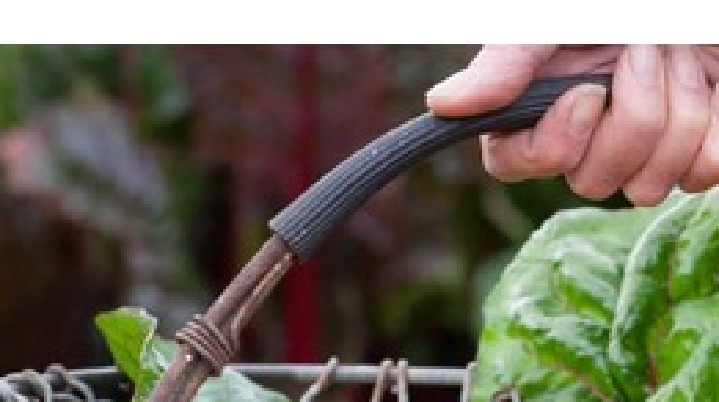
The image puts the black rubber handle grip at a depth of 3.7 feet.
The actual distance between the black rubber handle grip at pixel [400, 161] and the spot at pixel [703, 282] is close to 0.8 feet.
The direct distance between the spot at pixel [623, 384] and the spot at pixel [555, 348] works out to 0.1 feet.
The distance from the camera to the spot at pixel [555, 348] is 4.5 feet.
